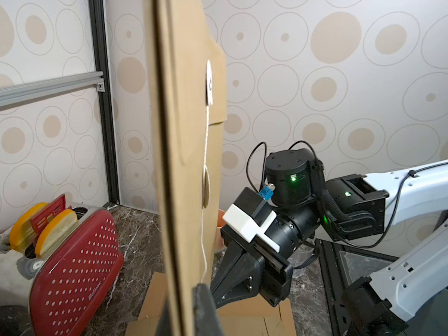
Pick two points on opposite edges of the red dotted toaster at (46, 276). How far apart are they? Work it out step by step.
Real size ≈ 21.3 cm
Edges: (8, 251), (96, 310)
Size in pixels = √((96 − 8)² + (310 − 251)²) = 106 px
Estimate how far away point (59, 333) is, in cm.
46.0
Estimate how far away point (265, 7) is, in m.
0.627
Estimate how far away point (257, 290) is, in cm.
33.2
